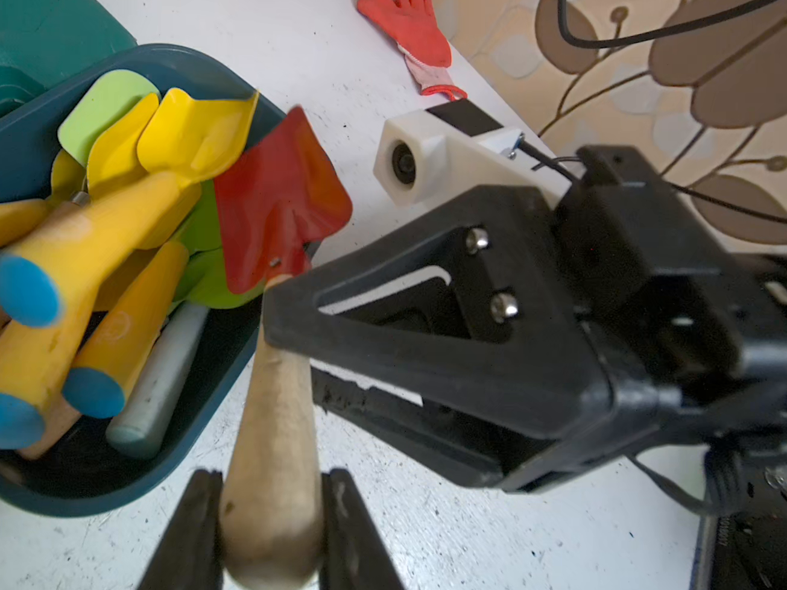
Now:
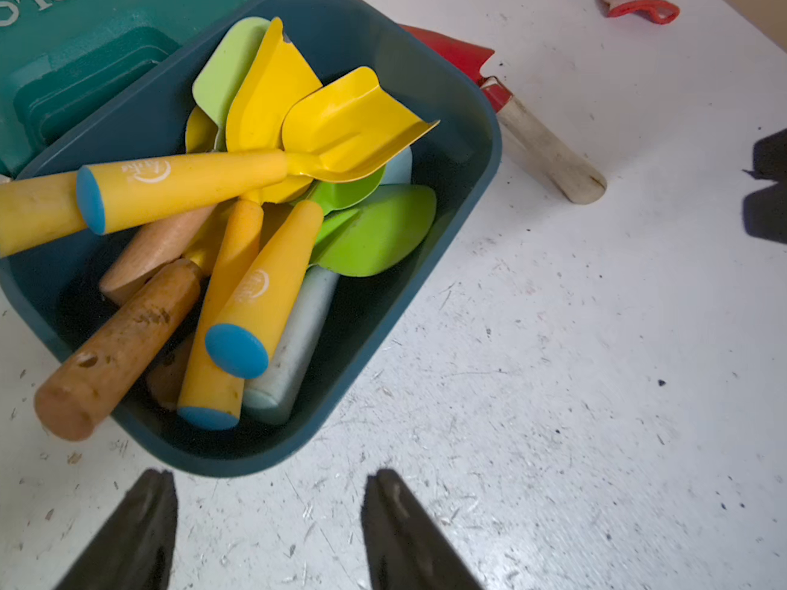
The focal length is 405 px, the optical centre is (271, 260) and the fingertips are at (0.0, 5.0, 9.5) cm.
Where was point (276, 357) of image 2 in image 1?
[143, 394]
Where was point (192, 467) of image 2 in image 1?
[61, 511]
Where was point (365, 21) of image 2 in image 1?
[230, 85]
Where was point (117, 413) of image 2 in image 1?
out of view
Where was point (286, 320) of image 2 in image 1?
[147, 359]
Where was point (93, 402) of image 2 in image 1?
out of view
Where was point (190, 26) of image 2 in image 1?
[57, 71]
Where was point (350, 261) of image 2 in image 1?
[219, 295]
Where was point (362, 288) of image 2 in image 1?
[230, 320]
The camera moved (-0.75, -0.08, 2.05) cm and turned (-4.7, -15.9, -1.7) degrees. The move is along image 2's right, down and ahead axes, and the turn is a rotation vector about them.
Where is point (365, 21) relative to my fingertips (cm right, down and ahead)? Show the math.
Same point in image 1: (230, 85)
Lens distortion: small, but non-square pixels can throw off triangulation
Depth by eye ≈ 25.0 cm
Right of the camera ≈ 5.8 cm
Down from the camera ≈ -13.9 cm
Offset = (right, down, depth) - fingertips = (5.8, -13.9, 25.0) - (0.0, 5.0, 9.5) = (5.8, -18.9, 15.5) cm
If I closed now, would that point be between the fingertips? no
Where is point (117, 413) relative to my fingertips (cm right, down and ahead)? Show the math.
Same point in image 1: out of view, so can't triangulate
Depth by eye ≈ 14.8 cm
Right of the camera ≈ -5.6 cm
Down from the camera ≈ 5.2 cm
Offset = (right, down, depth) - fingertips = (-5.6, 5.2, 14.8) - (0.0, 5.0, 9.5) = (-5.6, 0.2, 5.3) cm
If I closed now, would that point be between the fingertips? no
